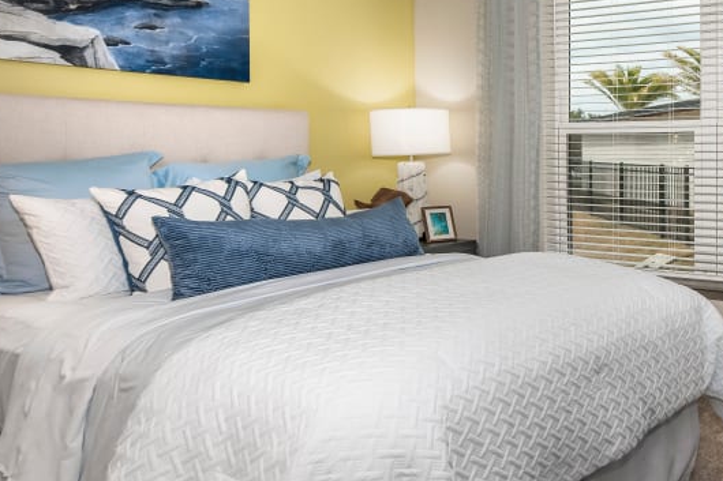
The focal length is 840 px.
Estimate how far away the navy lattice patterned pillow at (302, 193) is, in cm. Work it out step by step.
Opposite edges: (250, 201), (341, 193)
Actual size ≈ 34.2 cm
Size in pixels = √((341 − 250)² + (201 − 193)²) = 91 px
Distance = focal length × actual size / size in pixels = 840 × 34.2 / 91 = 315.7 cm
